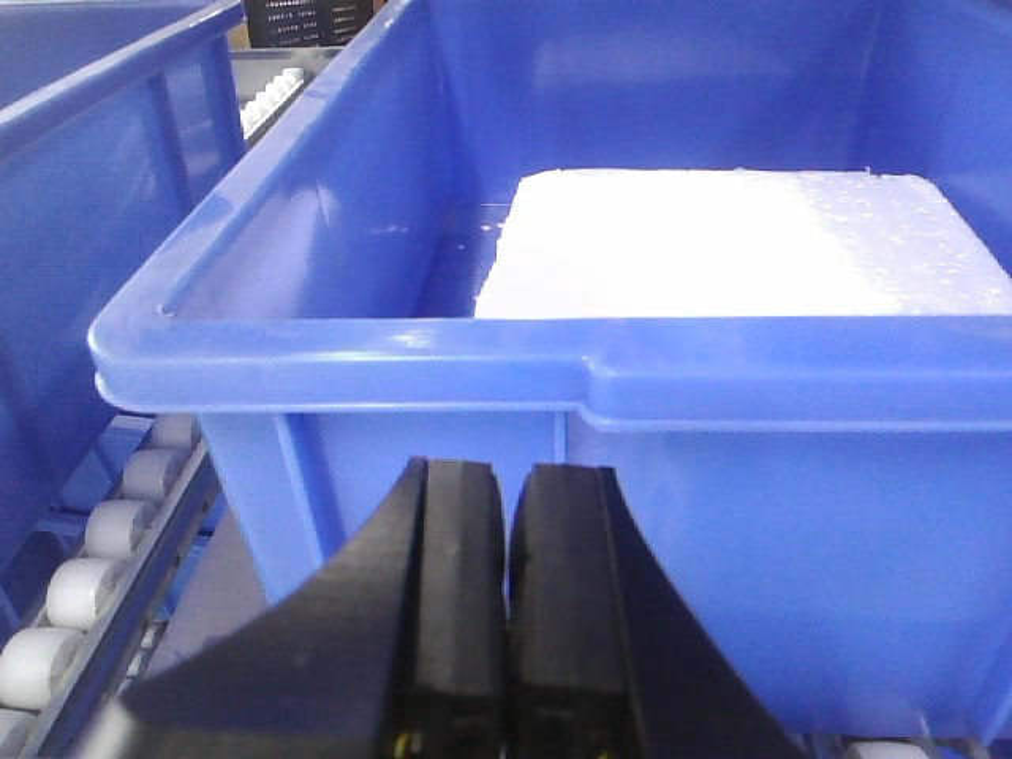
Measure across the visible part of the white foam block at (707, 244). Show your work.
Real span ≈ 24.1 cm
Endpoints: (497, 244), (984, 244)
Apparent span = 984 − 497 = 487 px
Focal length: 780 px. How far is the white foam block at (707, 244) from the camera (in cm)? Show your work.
Depth = focal length × real span ÷ apparent span = 780 × 24.1 ÷ 487 = 38.6 cm
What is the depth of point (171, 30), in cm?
48.4
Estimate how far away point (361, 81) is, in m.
0.364
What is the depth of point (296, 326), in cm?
17.4
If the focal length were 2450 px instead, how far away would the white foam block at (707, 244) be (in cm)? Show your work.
Depth = focal length × real span ÷ apparent span = 2450 × 24.1 ÷ 487 = 121.2 cm
